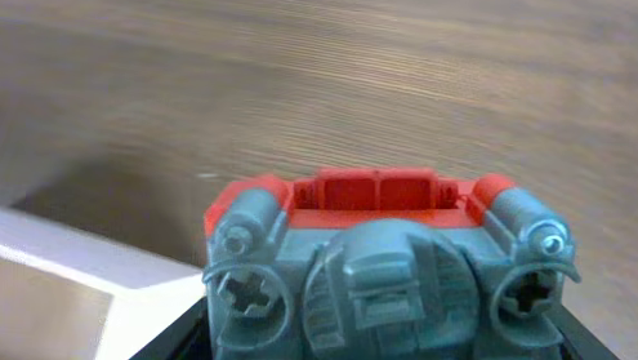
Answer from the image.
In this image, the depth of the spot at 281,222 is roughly 8.1 cm.
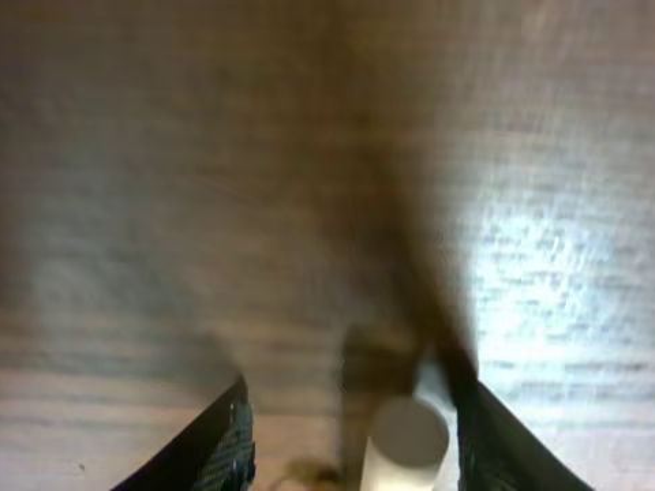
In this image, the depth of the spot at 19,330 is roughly 8.7 cm.
